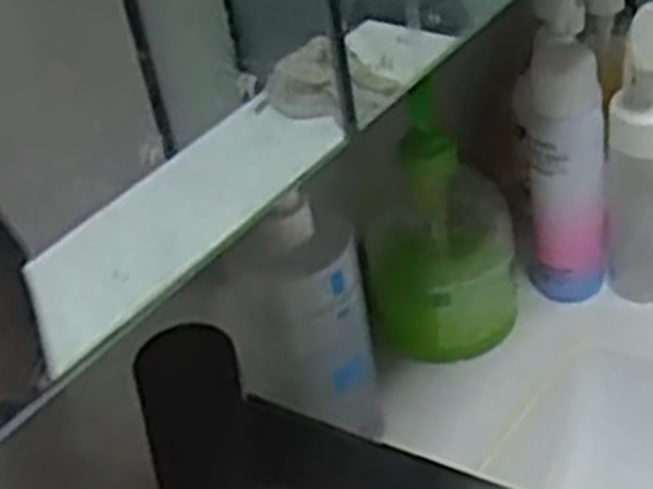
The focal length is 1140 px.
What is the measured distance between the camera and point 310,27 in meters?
1.190

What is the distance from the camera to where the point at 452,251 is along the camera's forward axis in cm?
65.1

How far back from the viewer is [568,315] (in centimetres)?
69.4

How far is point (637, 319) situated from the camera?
67.4 centimetres

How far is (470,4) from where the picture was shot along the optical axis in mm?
1060

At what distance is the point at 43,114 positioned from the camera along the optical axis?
1.519 metres

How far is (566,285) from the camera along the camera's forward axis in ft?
2.338

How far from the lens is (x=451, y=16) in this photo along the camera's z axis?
1022mm

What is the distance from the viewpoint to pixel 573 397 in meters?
0.653
